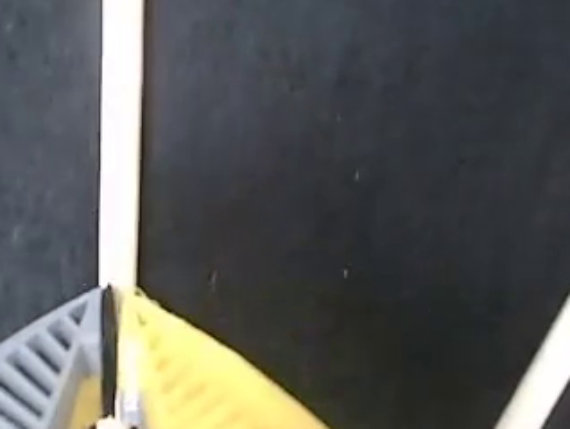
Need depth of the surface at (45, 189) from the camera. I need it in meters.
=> 0.115 m or so.
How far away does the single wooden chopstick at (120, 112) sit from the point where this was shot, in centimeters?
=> 11.4 cm, roughly.
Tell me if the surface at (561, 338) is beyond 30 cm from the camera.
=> Nope.
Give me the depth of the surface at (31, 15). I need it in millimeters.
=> 108 mm or so.
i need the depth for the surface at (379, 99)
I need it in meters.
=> 0.120 m, roughly.
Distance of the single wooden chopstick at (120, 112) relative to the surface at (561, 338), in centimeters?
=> It comes to 7.7 cm.
